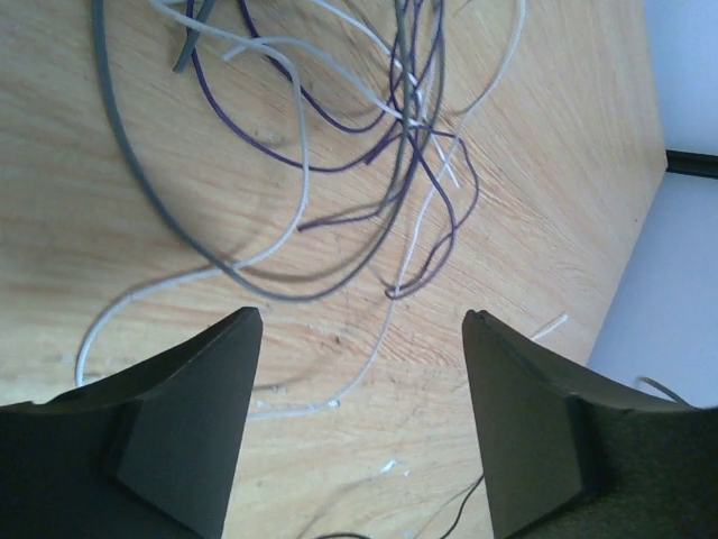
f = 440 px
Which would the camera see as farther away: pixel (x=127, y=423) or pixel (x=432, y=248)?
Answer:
Probably pixel (x=432, y=248).
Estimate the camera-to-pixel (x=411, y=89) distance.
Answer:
Roughly 21 cm.
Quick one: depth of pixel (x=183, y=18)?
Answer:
I'd say 13 cm.
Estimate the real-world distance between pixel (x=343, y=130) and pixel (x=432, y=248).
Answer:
approx 11 cm
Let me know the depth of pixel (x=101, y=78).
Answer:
Maybe 12 cm.
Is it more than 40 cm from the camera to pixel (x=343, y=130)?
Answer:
nope
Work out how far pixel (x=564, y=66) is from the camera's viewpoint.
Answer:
Approximately 33 cm.
